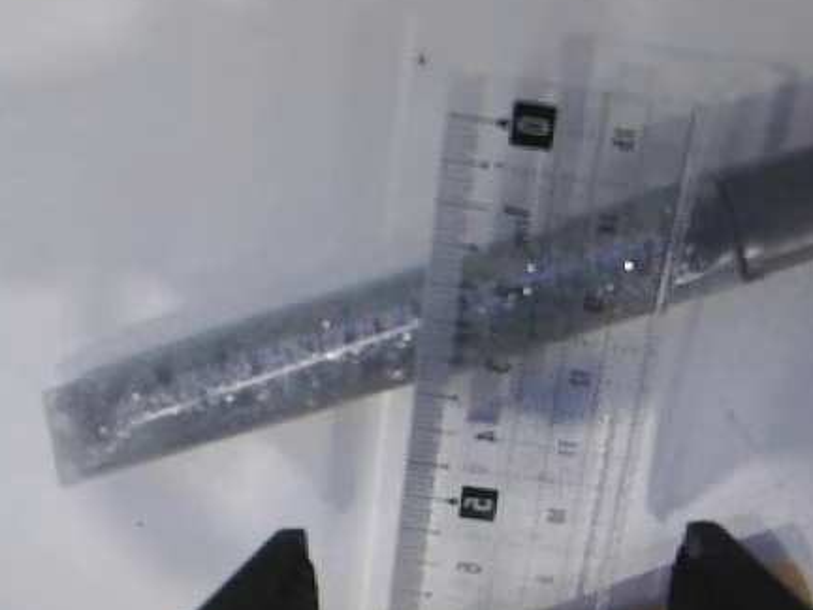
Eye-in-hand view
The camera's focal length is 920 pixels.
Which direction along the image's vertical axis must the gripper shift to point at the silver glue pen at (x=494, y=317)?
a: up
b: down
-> a
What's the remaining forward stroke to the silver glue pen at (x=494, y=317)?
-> 1.0 cm
